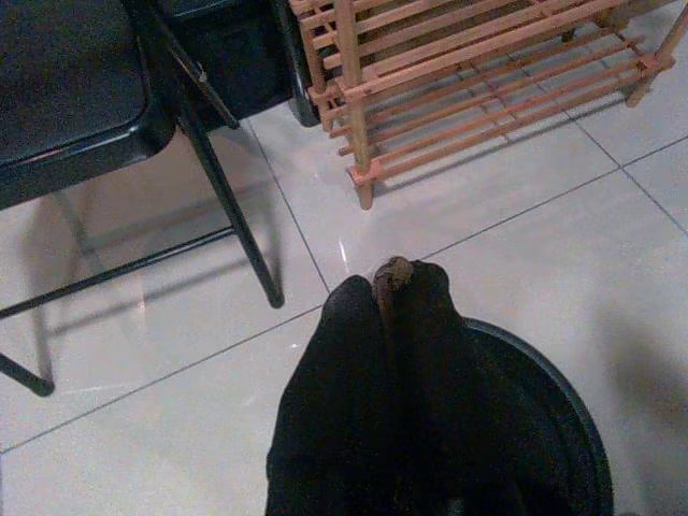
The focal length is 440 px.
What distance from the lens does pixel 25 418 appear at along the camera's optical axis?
65.3cm

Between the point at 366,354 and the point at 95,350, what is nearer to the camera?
the point at 366,354

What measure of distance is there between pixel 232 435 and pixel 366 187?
1.373ft

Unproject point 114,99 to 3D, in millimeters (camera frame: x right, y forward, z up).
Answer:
(-218, 403, 149)

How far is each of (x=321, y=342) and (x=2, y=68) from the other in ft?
1.788

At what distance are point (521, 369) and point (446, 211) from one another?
368mm

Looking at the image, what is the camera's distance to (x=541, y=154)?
0.764 metres

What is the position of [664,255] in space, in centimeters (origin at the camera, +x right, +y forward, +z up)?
(48.5, 66.2, 0.6)

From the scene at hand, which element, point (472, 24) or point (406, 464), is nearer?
point (406, 464)

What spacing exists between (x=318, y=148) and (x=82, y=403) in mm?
573

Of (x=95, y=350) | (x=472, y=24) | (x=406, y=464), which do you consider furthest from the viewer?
(x=95, y=350)

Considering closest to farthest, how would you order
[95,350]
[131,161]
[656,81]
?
[131,161] < [95,350] < [656,81]

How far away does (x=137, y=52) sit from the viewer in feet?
1.404

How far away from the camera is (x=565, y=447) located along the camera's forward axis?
40.0 centimetres

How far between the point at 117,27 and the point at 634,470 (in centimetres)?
78.7

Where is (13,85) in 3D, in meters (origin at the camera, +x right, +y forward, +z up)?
(-0.330, 0.426, 0.172)

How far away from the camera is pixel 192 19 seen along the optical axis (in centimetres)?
69.0

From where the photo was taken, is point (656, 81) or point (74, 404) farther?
point (656, 81)

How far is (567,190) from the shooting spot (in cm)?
72.7

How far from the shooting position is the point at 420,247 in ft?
2.332

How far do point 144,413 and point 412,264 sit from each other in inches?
26.43

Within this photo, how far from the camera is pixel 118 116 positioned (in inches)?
15.53

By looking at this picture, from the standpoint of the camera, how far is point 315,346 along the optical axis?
0.245 feet
